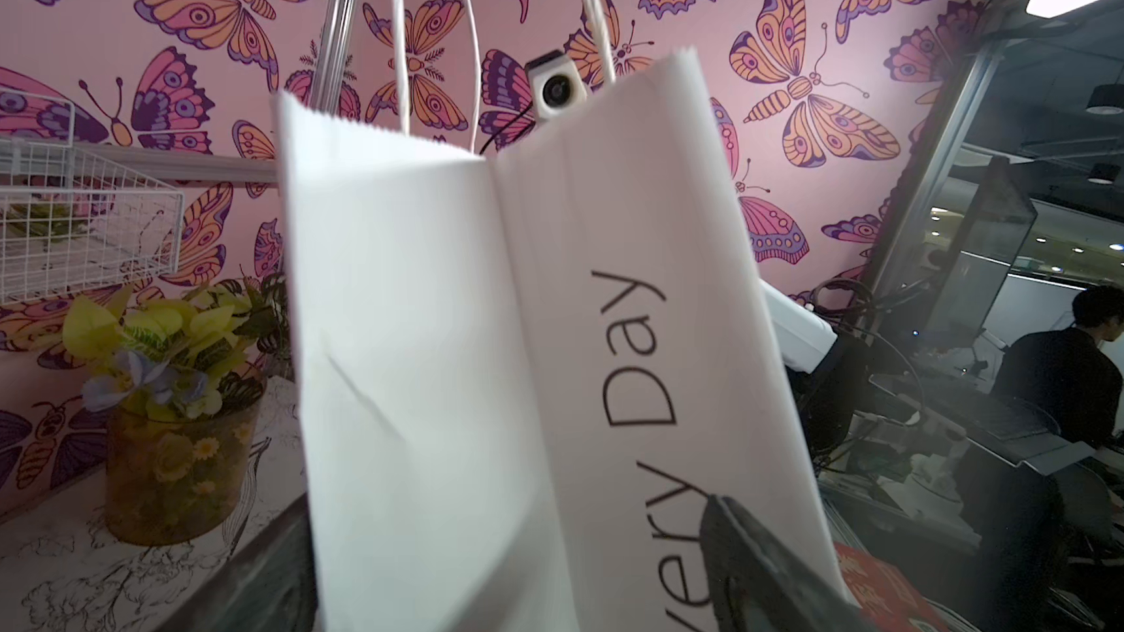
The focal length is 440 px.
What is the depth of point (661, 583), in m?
0.11
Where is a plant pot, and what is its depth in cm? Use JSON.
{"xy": [176, 465], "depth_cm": 50.7}
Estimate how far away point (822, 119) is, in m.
0.69
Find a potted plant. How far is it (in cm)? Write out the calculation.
Location: (176, 383)
Edge pixels: (167, 298), (179, 542)
Apparent span = sqrt((179 - 167)^2 + (542 - 298)^2) = 244 px
True span: about 27.9 cm
Distance from the camera = focal length * true span / apparent span = 440 * 27.9 / 244 = 50.3 cm
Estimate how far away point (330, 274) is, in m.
0.09
